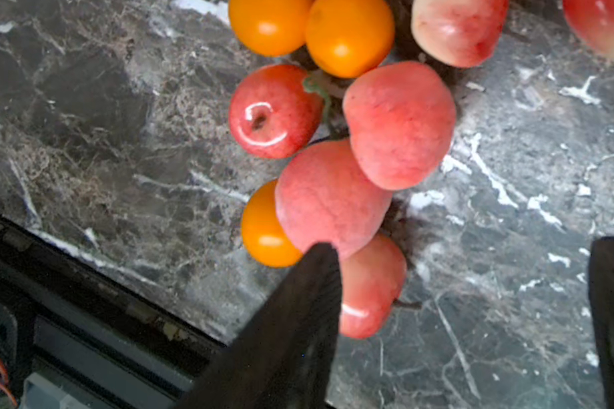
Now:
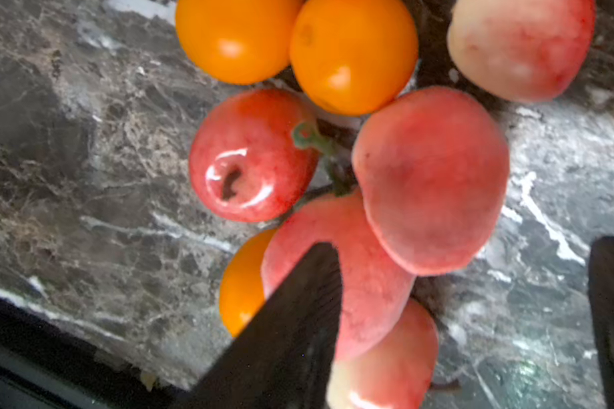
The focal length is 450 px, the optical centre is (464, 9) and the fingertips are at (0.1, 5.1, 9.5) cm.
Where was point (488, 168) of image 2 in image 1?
[437, 110]
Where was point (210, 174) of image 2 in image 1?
[244, 115]
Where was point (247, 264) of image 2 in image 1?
[263, 195]
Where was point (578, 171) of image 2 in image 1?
[512, 132]
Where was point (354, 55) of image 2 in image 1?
[349, 32]
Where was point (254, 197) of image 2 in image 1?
[273, 138]
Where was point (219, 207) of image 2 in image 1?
[248, 144]
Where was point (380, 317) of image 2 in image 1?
[358, 225]
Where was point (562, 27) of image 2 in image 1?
[479, 9]
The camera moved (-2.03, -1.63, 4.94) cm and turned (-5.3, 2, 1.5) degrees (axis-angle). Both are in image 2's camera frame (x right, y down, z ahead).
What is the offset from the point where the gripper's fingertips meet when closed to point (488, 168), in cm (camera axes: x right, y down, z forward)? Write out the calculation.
In image 1: (437, 110)
Lens distortion: small
Without the rotation = (437, 110) rotated by (5.3, -2, -1.5) degrees = (424, 68)
Disparity in y = 68 − 168 = -100 px
Pixels from centre = 68 − 9 = 59 px
Depth = (focal length × move down − pixels from centre × move ahead) ÷ disparity = (450 × (-1.63) − 59 × 4.94) ÷ (-100) = (-733.5 − 291.46) ÷ (-100) = -1024.96 ÷ (-100) = 10.2 cm
Right of the camera ≈ 0.5 cm
Down from the camera ≈ 3.4 cm
Offset = (right, down, depth) − fingertips = (0.5, 3.4, 10.2) − (0.1, 5.1, 9.5) = (0.4, -1.7, 0.7) cm
Would closing now pinch that exact spot? maybe
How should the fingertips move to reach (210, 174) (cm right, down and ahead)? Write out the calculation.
In image 1: (244, 115)
Lens distortion: small
Without the rotation = (244, 115) rotated by (5.3, -2, -1.5) degrees = (231, 79)
Disparity in y = 79 − 174 = -95 px
Pixels from centre = 79 − 9 = 70 px
Depth = (focal length × move down − pixels from centre × move ahead) ÷ disparity = (450 × (-1.63) − 70 × 4.94) ÷ (-95) = (-733.5 − 345.8) ÷ (-95) = -1079.3 ÷ (-95) = 11.4 cm
Right of the camera ≈ -6.5 cm
Down from the camera ≈ 3.9 cm
Offset = (right, down, depth) − fingertips = (-6.5, 3.9, 11.4) − (0.1, 5.1, 9.5) = (-6.6, -1.2, 1.9) cm
Would closing now pinch that exact spot? no
